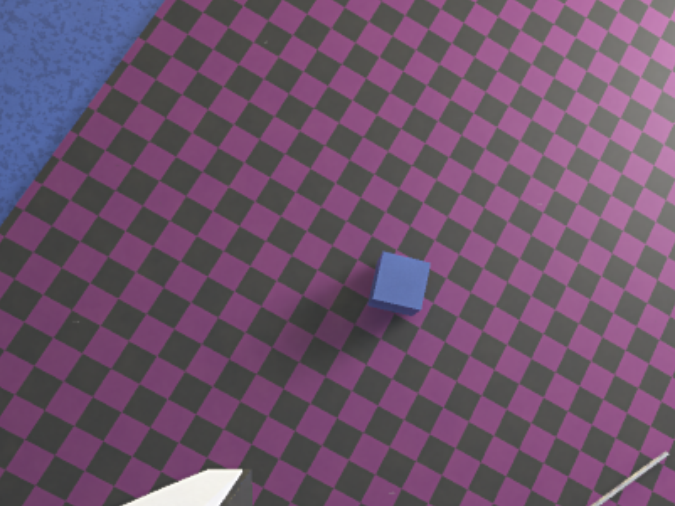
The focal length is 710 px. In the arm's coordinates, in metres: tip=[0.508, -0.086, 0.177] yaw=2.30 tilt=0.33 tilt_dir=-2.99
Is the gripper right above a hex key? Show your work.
Hex key: pixel (611, 495)
Going straight down, the gripper lands at: (349, 439)
Error right in the image: about 0.154 m
Error up in the image: about -0.033 m
Image right, in the arm's axes = (cos(yaw), sin(yaw)) = (cos(2.30), sin(2.30)) = (-0.666, 0.746)
Image up, in the arm's axes = (-sin(yaw), cos(yaw)) = (-0.746, -0.666)
Move = error right * image right + error up * image up = 0.154 * (-0.666, 0.746) + (-0.033) * (-0.746, -0.666) = (-0.078, 0.137) m
Goal = tip + move = (0.508, -0.086) + (-0.078, 0.137) = (0.430, 0.051) m
Length of the move = sqrt((-0.078)^2 + 0.137^2) = 0.158 m
Lined up (within 0.02 m)? 0.158 >= 0.02, so no
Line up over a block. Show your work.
Block: pixel (399, 284)
Going straight down, the gripper lands at: (349, 439)
Error right in the image: about 0.025 m
Error up in the image: about 0.084 m
Image right, in the arm's axes = (cos(yaw), sin(yaw)) = (cos(2.30), sin(2.30)) = (-0.666, 0.746)
Image up, in the arm's axes = (-sin(yaw), cos(yaw)) = (-0.746, -0.666)
Move = error right * image right + error up * image up = 0.025 * (-0.666, 0.746) + 0.084 * (-0.746, -0.666) = (-0.079, -0.037) m
Goal = tip + move = (0.508, -0.086) + (-0.079, -0.037) = (0.429, -0.123) m
Length of the move = sqrt((-0.079)^2 + (-0.037)^2) = 0.087 m
Lined up before the move (within 0.02 m)? 0.087 >= 0.02, so no
